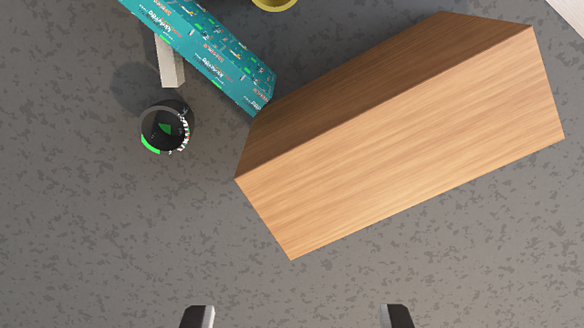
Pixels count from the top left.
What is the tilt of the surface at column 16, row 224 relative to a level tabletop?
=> 0 deg
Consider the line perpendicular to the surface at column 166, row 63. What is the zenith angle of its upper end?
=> 0 deg
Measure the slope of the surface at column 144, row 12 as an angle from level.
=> 0 deg
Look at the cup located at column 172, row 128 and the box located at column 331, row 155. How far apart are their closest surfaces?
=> 7.3 cm
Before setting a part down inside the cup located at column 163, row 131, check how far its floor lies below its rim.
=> 4.3 cm
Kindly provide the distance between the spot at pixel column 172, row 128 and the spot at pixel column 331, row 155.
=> 26.5 cm
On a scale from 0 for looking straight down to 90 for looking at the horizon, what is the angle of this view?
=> 24 deg
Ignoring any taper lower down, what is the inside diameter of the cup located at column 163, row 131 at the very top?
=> 5.1 cm
